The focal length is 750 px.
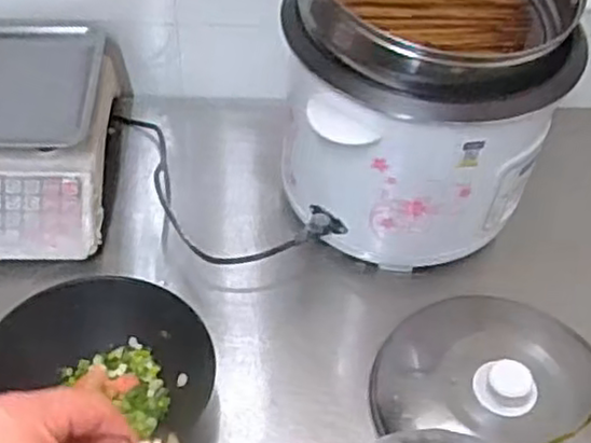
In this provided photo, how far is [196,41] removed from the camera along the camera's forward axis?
0.945 metres

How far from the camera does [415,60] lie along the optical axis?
2.241 ft

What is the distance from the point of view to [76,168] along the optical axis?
2.544 ft

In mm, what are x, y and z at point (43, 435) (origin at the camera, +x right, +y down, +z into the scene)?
(-114, 97, 330)

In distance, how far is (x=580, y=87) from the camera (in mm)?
934

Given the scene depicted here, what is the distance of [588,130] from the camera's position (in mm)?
876

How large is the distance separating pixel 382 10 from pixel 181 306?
0.325 metres

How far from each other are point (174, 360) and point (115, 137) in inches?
13.75

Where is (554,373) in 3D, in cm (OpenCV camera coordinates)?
(23.1, 13.6, 66.0)

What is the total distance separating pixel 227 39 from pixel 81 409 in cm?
66.7

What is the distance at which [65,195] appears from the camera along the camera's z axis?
0.774 meters

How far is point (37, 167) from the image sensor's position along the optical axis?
0.779 metres

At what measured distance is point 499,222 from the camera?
78.2 cm

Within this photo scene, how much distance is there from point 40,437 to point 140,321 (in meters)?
0.346

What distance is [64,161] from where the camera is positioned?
2.557 feet

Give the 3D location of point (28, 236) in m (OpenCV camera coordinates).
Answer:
(-0.273, 0.017, 0.772)
